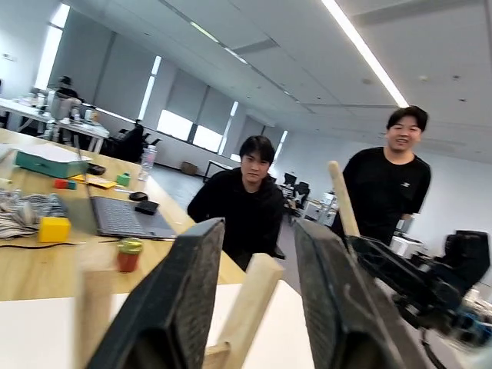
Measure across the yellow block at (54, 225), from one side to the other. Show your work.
Actual size: about 5.9 cm
Opposite edges: (54, 217), (54, 241)
Size in the image = 241 - 217 = 24 px
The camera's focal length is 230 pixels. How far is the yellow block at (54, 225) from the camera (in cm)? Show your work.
Depth = focal length * actual size / size in the image = 230 * 5.9 / 24 = 56.5 cm
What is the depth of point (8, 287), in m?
0.398
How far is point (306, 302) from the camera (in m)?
0.072
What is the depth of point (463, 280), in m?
0.259
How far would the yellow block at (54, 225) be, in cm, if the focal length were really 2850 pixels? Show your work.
Depth = focal length * actual size / size in the image = 2850 * 5.9 / 24 = 700.6 cm
